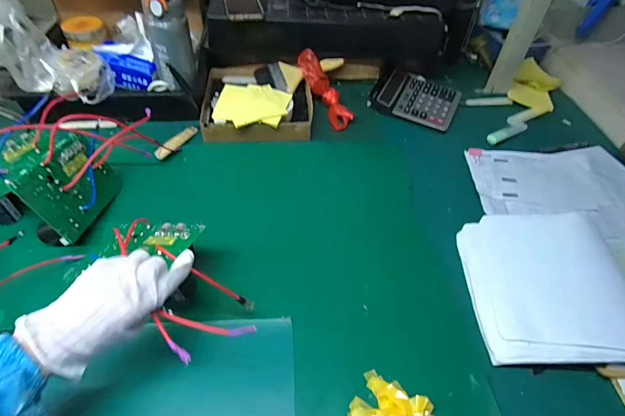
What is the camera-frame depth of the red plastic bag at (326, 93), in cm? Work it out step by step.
Edges: (300, 53), (347, 127)
Physical size across the view ≈ 19.3 cm
Size in the image = √((347 - 300)² + (127 - 53)²) = 88 px
Focal length ≈ 370 px
Depth = focal length · physical size / size in the image = 370 · 19.3 / 88 = 81.1 cm
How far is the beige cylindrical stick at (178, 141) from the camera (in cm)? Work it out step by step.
Edges: (155, 157), (197, 128)
Physical size across the view ≈ 9.8 cm
Size in the image = √((197 - 155)² + (157 - 128)²) = 51 px
Depth = focal length · physical size / size in the image = 370 · 9.8 / 51 = 71.1 cm
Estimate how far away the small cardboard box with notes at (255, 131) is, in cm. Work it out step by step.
Edges: (201, 105), (313, 104)
Physical size across the view ≈ 24.2 cm
Size in the image = √((313 - 201)² + (105 - 104)²) = 112 px
Depth = focal length · physical size / size in the image = 370 · 24.2 / 112 = 79.9 cm
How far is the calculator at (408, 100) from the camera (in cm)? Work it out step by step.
Edges: (374, 85), (456, 112)
Physical size across the view ≈ 19.7 cm
Size in the image = √((456 - 374)² + (112 - 85)²) = 86 px
Depth = focal length · physical size / size in the image = 370 · 19.7 / 86 = 84.8 cm
